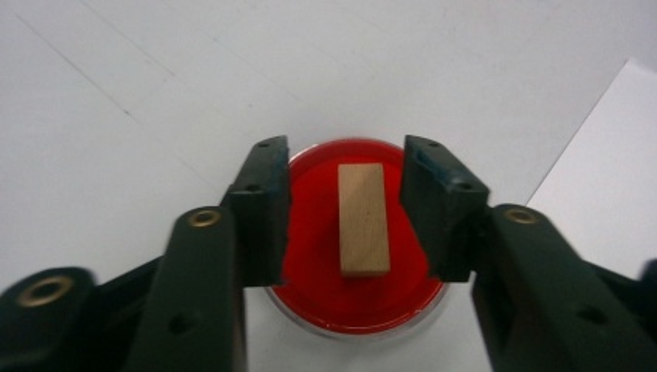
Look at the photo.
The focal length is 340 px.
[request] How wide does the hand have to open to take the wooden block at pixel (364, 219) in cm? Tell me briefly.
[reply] I'd put it at 1.4 centimeters.
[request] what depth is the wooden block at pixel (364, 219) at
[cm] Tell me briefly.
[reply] Roughly 10.5 centimeters.
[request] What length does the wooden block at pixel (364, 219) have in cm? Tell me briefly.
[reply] It measures roughly 3.4 centimeters.
